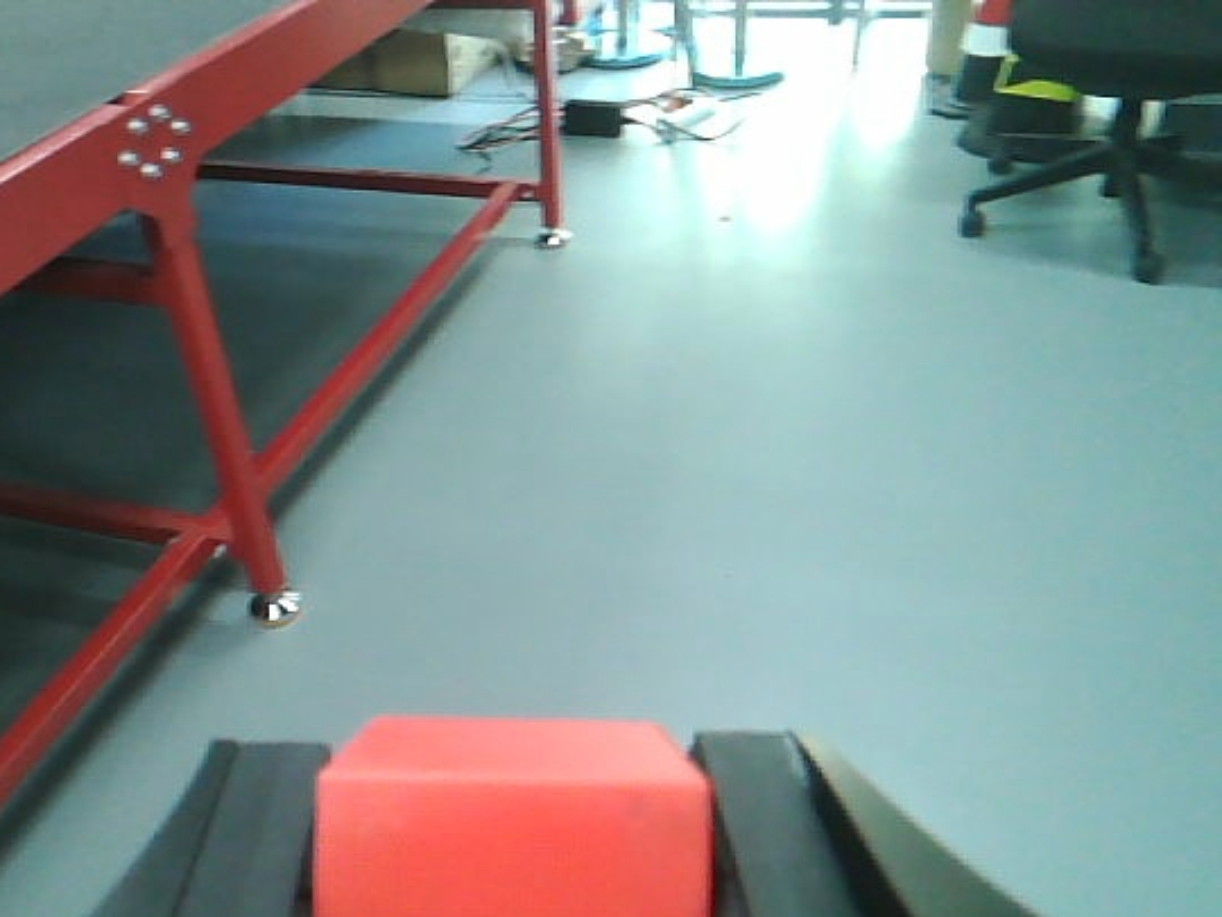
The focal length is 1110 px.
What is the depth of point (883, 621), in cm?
155.4
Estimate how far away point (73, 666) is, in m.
1.404
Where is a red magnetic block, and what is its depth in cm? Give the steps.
Position in the image: (510, 877)
Edge pixels: (315, 902), (709, 902)
Apparent size = 709 - 315 = 394 px
Real size ≈ 3.3 cm
Distance from the camera = focal length × real size / apparent size = 1110 × 3.3 / 394 = 9.3 cm
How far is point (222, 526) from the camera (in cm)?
161.6
